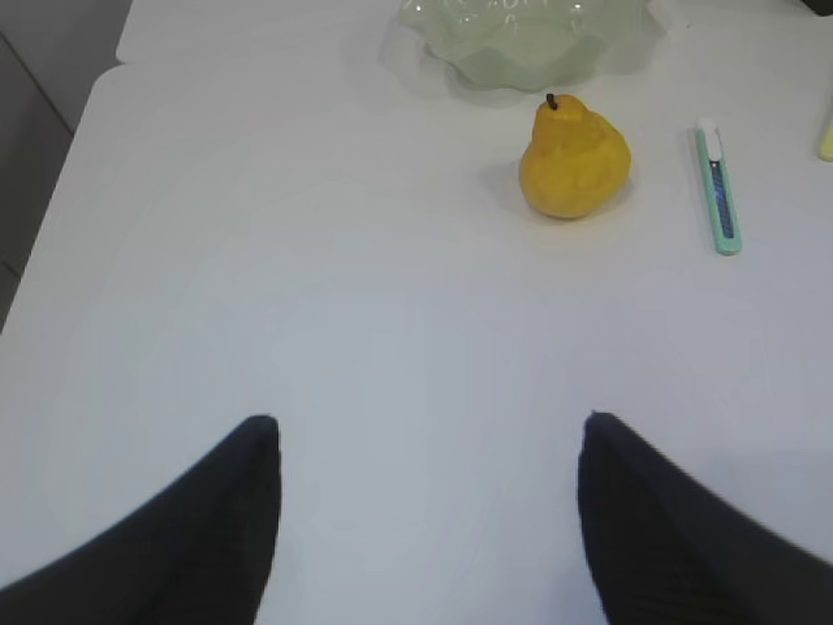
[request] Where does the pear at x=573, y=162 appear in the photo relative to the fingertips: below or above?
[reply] above
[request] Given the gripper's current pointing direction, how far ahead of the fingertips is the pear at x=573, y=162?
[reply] about 31.6 cm
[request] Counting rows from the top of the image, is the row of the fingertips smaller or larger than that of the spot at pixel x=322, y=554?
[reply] smaller
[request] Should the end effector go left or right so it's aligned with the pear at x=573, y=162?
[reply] right
